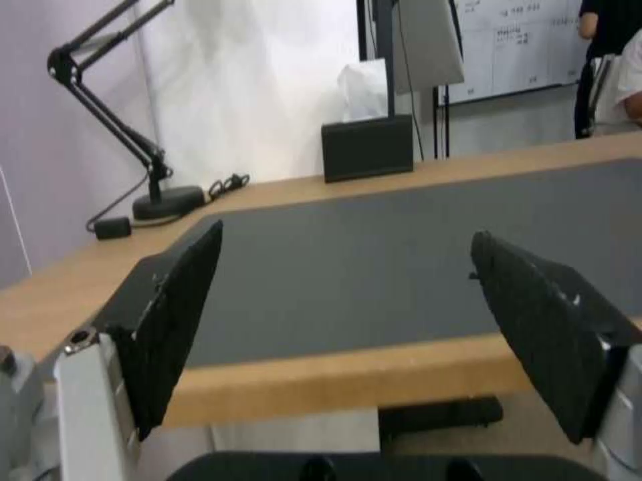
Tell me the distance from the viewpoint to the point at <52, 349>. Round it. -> 28cm.
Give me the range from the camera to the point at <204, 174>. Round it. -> 88cm.
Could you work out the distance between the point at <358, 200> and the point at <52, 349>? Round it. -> 44cm.
